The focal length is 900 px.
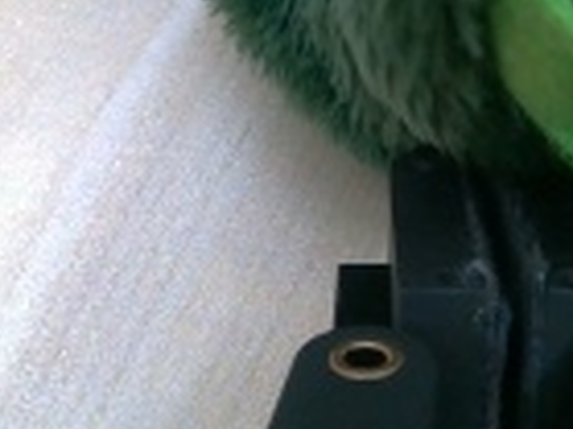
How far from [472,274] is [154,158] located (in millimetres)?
64

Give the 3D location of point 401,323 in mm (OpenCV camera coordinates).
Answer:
(10, 9, 76)

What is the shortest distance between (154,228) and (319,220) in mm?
22

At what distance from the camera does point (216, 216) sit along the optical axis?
0.411 ft

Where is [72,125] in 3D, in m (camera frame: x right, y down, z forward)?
(-0.030, -0.013, 0.131)

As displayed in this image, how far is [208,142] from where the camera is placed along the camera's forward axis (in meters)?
0.129

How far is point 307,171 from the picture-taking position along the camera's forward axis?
0.126 m

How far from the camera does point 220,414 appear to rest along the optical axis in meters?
0.117

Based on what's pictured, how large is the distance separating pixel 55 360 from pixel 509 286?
66 millimetres

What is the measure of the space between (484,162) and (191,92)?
2.15 inches

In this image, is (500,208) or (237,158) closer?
(500,208)

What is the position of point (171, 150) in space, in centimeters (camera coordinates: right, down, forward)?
(-1.6, -0.9, 12.9)

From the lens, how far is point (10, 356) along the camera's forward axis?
0.122 m

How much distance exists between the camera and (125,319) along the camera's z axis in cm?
12.2

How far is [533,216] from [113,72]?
0.073 metres

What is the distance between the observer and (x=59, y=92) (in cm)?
13.2

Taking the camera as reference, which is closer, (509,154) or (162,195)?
(509,154)

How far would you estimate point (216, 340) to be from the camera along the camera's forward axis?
12.0cm

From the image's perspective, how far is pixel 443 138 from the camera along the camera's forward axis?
8.9cm

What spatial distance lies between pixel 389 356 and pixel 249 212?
57mm

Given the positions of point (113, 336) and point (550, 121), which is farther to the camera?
point (113, 336)
